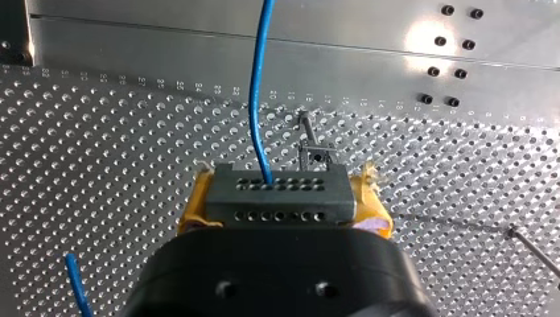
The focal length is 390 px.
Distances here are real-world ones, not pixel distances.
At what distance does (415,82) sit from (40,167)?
1.412ft

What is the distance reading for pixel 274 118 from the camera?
43.8cm

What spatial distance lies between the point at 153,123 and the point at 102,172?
0.088m

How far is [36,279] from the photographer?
51.5cm

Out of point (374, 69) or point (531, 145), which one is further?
point (531, 145)

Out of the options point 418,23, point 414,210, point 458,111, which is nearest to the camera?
point 418,23

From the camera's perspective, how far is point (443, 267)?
51.7cm

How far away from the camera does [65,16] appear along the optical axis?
395mm

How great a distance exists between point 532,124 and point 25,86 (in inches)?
21.84

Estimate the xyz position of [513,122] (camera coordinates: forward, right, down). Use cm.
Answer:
(44.3, 26.2, -4.6)

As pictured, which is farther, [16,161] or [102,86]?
[16,161]

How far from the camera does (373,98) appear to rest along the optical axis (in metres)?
0.431

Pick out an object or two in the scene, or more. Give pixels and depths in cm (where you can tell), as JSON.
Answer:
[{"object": "grey connector", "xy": [278, 189]}, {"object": "tabletop", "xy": [99, 132], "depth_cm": 44.0}, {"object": "blue cable", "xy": [255, 85]}]

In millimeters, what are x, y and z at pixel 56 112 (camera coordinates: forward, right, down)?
(432, -242, -54)

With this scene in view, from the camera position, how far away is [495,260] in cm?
51.3

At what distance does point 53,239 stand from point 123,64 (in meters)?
0.243

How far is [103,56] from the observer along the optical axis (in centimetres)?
41.0

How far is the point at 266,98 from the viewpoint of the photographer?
42.9 cm
